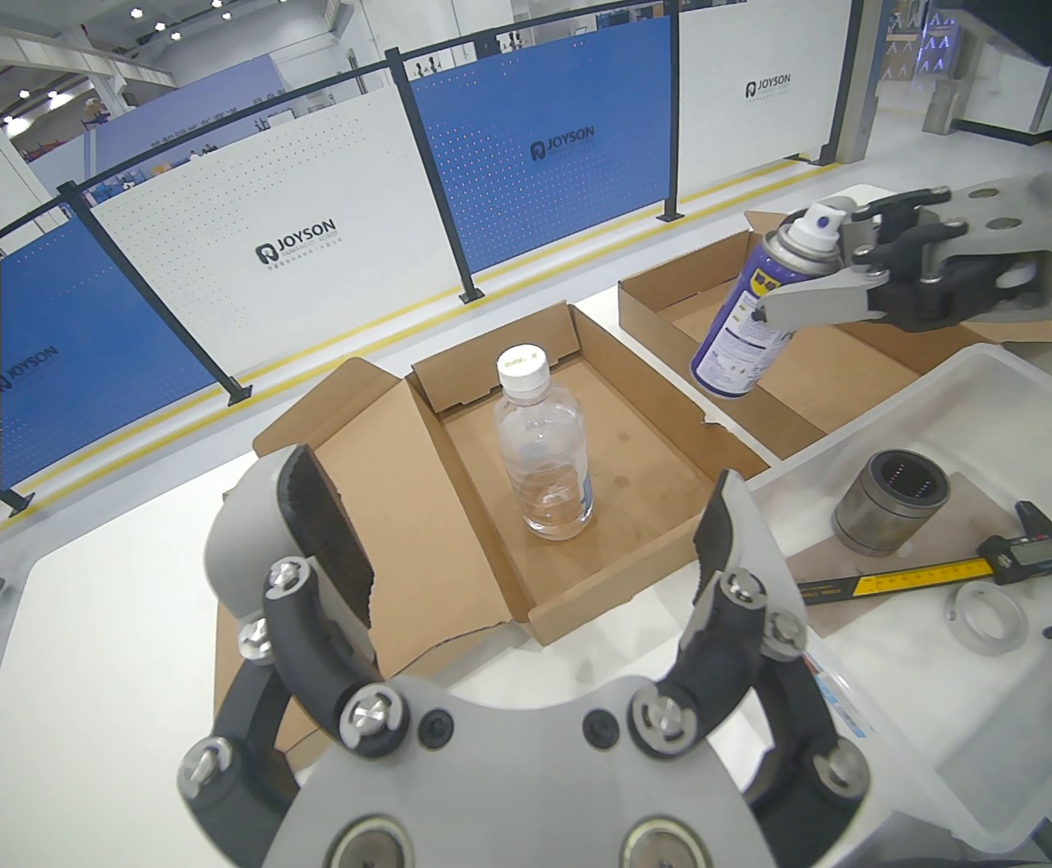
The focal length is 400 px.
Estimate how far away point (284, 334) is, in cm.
220.9
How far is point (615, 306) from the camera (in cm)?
57.1
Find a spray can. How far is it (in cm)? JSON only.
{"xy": [740, 348], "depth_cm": 22.7}
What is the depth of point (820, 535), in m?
0.310
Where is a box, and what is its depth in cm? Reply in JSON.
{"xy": [411, 456], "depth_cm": 37.4}
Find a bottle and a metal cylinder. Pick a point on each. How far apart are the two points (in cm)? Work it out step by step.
Bottle: pixel (538, 417), depth ≈ 25.1 cm
Metal cylinder: pixel (867, 516), depth ≈ 26.9 cm
Difference across the image ≈ 24.6 cm
Depth difference = 26.9 − 25.1 = 1.8 cm
Distance = √(difference across the image² + depth difference²) = √(24.6² + 1.8²) = 24.7 cm
